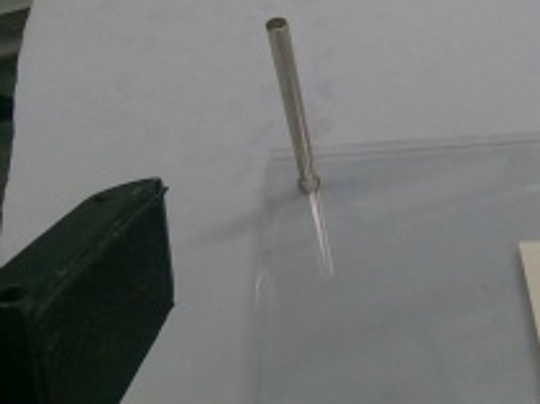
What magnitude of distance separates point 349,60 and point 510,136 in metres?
0.080

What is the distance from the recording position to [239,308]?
0.178 metres

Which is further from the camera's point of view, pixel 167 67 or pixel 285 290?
pixel 167 67

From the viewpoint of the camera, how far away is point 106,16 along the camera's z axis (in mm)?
295

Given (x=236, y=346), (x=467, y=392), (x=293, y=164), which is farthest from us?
(x=293, y=164)

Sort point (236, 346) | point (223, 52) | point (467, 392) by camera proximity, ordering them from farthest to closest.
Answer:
point (223, 52) → point (236, 346) → point (467, 392)

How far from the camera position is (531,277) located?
16.4cm

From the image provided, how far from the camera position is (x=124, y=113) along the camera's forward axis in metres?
0.245

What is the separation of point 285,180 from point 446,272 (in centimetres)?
6.8

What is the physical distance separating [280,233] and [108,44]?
14.7cm

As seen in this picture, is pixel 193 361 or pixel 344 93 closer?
pixel 193 361

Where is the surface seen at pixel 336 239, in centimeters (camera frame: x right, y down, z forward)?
(2.3, 1.2, 18.7)

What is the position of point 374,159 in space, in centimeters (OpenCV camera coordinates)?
(4.0, -1.6, 20.4)

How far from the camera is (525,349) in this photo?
151mm

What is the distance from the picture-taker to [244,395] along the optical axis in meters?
0.161

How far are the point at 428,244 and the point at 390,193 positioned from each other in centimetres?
2.5

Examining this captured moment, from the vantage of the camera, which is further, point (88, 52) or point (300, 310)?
point (88, 52)

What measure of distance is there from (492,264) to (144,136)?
0.145 metres

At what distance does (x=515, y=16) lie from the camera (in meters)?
0.239

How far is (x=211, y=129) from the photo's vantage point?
230 mm

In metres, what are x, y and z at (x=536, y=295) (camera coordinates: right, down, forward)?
(0.080, 0.029, 0.160)

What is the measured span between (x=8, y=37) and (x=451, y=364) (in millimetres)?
1443

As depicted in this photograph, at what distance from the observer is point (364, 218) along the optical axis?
0.189m
